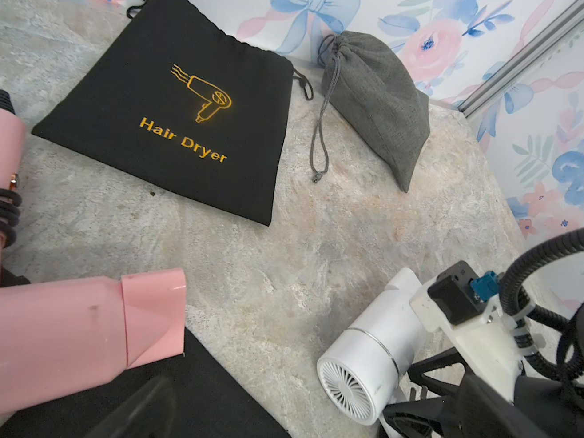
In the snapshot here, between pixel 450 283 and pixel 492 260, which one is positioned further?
pixel 492 260

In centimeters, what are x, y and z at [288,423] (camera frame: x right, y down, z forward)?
(-0.2, 17.0, 26.5)

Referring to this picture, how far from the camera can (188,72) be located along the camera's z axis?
0.37 meters

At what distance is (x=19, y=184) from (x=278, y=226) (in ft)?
0.73

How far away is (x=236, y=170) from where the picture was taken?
34.0 cm

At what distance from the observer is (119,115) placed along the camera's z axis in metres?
0.31

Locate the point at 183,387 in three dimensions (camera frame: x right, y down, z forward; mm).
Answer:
(-84, 124, 243)

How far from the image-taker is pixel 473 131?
74.0 cm

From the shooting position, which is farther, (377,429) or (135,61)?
(135,61)

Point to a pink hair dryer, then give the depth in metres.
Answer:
(27, 341), 0.171 metres

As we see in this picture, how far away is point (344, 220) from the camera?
1.283 ft

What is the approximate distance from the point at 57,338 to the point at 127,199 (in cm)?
13.7

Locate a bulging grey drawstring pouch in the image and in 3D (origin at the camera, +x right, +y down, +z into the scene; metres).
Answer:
(372, 104), at (0.116, -0.151, 0.413)

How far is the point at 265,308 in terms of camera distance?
29.9cm

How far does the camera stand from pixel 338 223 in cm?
38.4

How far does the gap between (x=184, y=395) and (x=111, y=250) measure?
0.13 metres

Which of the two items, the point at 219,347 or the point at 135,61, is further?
the point at 135,61

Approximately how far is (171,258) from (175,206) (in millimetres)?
49

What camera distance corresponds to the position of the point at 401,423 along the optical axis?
230 mm
